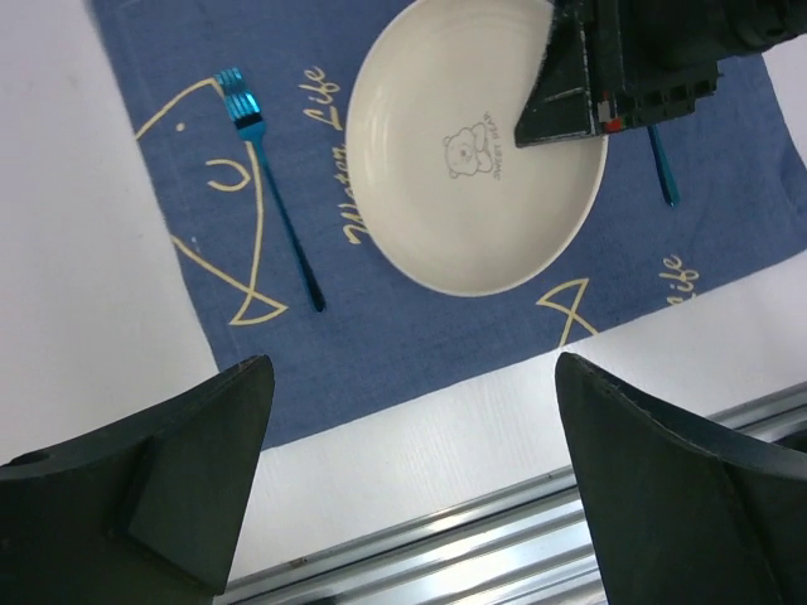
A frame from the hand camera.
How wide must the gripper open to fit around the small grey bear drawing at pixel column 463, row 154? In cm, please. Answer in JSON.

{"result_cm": 3.2}

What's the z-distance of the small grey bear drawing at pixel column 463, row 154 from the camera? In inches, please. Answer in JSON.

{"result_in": 14.2}

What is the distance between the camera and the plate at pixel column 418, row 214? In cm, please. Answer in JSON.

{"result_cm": 37.9}

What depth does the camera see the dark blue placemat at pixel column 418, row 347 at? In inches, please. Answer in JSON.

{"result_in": 16.4}

